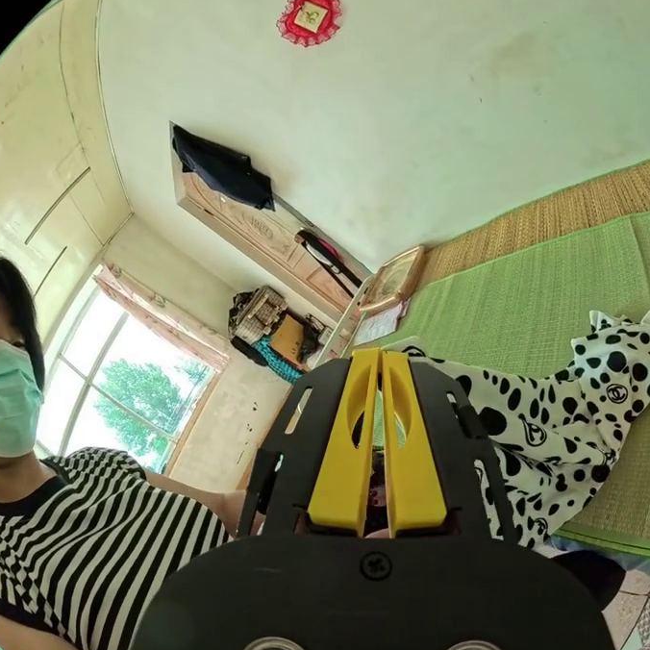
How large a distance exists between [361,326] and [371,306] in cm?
13.6

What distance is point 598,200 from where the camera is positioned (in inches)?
18.77

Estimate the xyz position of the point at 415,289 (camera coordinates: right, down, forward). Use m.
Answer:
(0.408, -0.167, 1.175)

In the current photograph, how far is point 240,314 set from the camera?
114.49 inches

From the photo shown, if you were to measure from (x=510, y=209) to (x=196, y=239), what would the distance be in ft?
9.933

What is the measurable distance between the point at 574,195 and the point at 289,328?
284.5 centimetres

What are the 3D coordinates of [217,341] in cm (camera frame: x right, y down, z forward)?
(-140.6, 19.1, 341.7)

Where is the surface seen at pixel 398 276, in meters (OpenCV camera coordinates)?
(0.357, -0.246, 1.292)

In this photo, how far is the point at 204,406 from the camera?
10.989 ft

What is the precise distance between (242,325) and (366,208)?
1.915 metres

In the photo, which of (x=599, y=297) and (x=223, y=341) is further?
(x=223, y=341)

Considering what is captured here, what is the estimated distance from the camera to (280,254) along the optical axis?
2.381 meters

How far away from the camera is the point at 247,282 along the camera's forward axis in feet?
10.415

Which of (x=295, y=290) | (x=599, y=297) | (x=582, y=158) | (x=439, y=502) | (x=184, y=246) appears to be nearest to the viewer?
(x=439, y=502)

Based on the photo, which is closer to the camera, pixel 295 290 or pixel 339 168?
pixel 339 168

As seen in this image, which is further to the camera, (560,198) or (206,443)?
(206,443)

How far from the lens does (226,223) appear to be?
2.456 meters

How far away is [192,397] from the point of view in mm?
3379

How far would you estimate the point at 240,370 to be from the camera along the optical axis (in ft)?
11.602

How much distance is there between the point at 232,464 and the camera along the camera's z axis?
3365 millimetres

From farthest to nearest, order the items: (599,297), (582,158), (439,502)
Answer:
1. (582,158)
2. (599,297)
3. (439,502)

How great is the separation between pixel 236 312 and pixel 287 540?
10.595 ft

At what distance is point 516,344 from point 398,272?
0.856 meters
